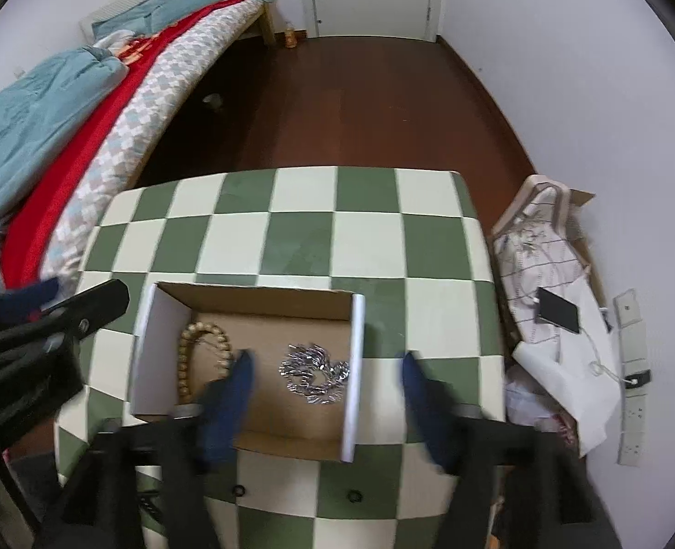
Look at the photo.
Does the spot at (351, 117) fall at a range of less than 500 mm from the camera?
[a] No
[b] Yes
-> [a]
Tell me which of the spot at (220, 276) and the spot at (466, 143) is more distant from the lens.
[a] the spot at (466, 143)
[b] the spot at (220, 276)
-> [a]
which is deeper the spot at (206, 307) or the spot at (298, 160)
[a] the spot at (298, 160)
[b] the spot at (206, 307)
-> [a]
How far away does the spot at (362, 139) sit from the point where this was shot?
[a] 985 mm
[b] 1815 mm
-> [a]
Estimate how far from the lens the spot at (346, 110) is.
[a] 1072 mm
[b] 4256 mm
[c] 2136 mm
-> [a]
